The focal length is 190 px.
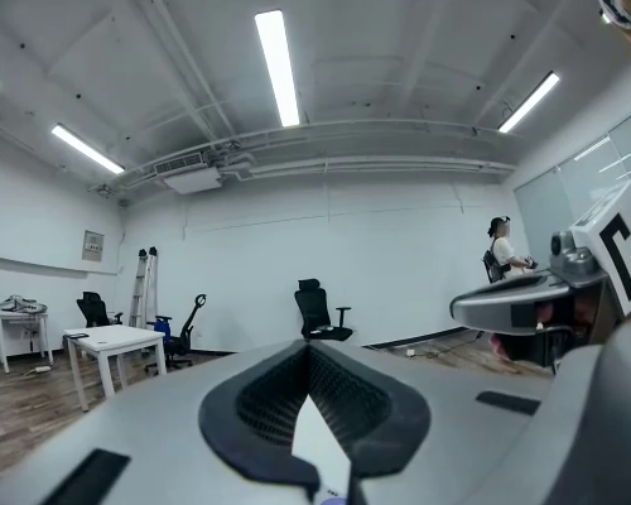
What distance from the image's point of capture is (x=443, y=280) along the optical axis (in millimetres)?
2841

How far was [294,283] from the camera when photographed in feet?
9.34

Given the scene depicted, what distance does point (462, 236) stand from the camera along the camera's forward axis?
9.753 feet

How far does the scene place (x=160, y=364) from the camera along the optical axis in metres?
1.11

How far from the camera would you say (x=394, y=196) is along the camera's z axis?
3.10 meters

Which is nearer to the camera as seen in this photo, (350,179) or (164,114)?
(164,114)

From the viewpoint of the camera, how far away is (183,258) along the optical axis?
2.92m

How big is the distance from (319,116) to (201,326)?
392.4cm

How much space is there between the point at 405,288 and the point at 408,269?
11.90 inches

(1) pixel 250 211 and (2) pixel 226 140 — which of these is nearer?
(2) pixel 226 140

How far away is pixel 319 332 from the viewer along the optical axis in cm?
241.7

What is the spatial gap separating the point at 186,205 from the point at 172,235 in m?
0.63

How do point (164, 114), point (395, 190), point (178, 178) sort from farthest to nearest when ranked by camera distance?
point (395, 190), point (178, 178), point (164, 114)

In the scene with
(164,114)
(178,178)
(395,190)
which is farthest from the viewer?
(395,190)

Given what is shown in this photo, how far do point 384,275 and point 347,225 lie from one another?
979mm

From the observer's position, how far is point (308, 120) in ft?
6.91

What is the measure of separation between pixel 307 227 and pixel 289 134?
150.4 centimetres

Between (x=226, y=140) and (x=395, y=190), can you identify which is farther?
(x=395, y=190)

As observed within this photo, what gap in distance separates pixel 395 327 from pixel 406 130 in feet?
10.33

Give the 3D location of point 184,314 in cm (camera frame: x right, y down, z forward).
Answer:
(-219.8, 107.3, 273.8)

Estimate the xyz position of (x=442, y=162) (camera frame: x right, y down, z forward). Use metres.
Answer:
(2.127, -1.491, 2.689)

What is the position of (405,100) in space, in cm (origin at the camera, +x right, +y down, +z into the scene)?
(148.4, -244.1, 243.3)

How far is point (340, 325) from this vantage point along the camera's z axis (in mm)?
2588
